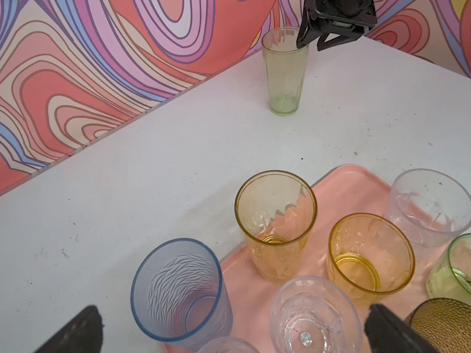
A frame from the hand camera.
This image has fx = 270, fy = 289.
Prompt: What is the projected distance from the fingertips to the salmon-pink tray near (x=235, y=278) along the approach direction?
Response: About 8.2 in, forward only.

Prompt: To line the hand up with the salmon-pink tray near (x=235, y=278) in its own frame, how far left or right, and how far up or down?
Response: The gripper should go 0.1 in to the right and 8.2 in down.

